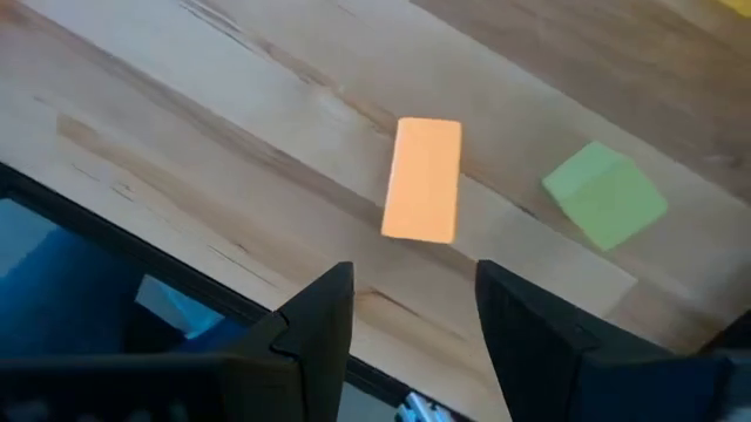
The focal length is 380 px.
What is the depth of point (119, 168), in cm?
22.0
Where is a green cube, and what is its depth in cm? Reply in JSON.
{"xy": [604, 192], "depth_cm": 14.6}
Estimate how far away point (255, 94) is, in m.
0.191
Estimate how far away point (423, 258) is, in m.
0.209
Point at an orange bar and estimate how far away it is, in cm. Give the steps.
Location: (424, 179)
Opposite edges: (417, 239), (432, 118)
Size in the image = sqrt((432 - 417)^2 + (239 - 118)^2) = 122 px
True size: about 5.2 cm
Distance from the camera = focal length * true size / size in the image = 380 * 5.2 / 122 = 16.2 cm
